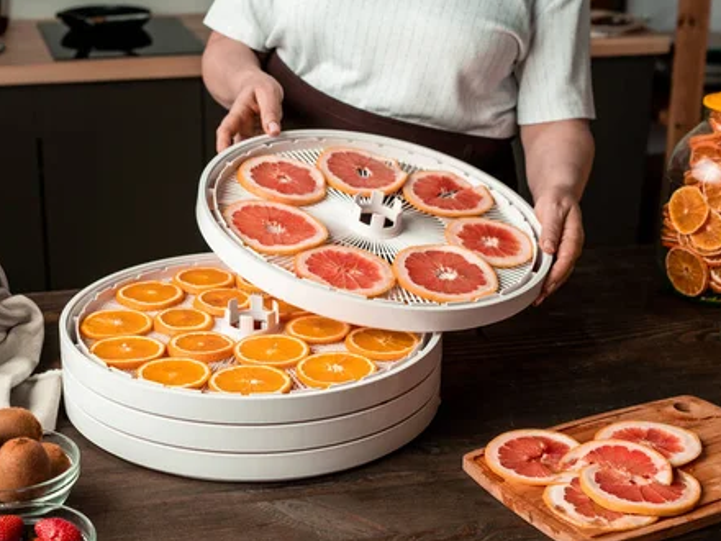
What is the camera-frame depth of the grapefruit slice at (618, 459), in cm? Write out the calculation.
Edge pixels: (564, 456), (674, 474)
Actual size parallel to the image plane ~ 12.1 cm
Apparent size = sqrt((674 - 564)**2 + (474 - 456)**2) = 111 px
Focal length ~ 1150 px
Depth = focal length * actual size / apparent size = 1150 * 12.1 / 111 = 125.4 cm
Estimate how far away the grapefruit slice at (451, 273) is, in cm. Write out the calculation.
Edge pixels: (394, 273), (496, 273)
Actual size parallel to the image plane ~ 12.3 cm
Apparent size = 496 - 394 = 102 px
Depth = focal length * actual size / apparent size = 1150 * 12.3 / 102 = 138.7 cm
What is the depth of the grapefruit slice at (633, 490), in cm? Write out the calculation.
Edge pixels: (580, 487), (701, 495)
Actual size parallel to the image plane ~ 12.7 cm
Apparent size = sqrt((701 - 580)**2 + (495 - 487)**2) = 121 px
Depth = focal length * actual size / apparent size = 1150 * 12.7 / 121 = 120.7 cm
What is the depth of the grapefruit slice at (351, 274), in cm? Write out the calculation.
Edge pixels: (295, 257), (395, 283)
Actual size parallel to the image plane ~ 12.4 cm
Apparent size = sqrt((395 - 295)**2 + (283 - 257)**2) = 103 px
Depth = focal length * actual size / apparent size = 1150 * 12.4 / 103 = 138.4 cm
